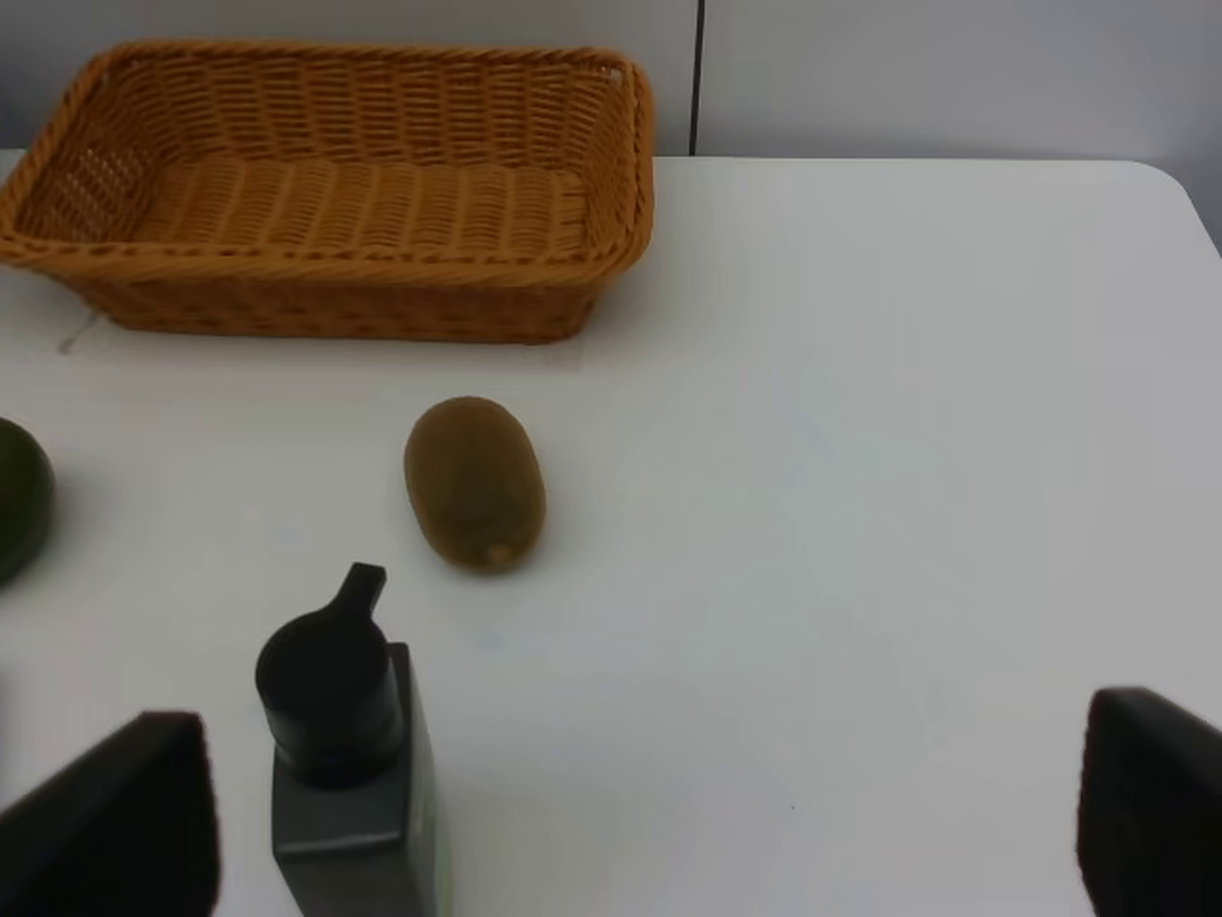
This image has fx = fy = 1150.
Query: Planning a pinch grasp: is the kiwi narrower than the 7cm finger gap? Answer in JSON.
Result: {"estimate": true}
Query: How far is the pump bottle from where the picture was taken (centimeters)? Answer in JSON.
Result: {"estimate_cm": 27.6}
Query: The orange basket and the kiwi: which is further from the camera? Answer in JSON.
Result: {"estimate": "orange basket"}
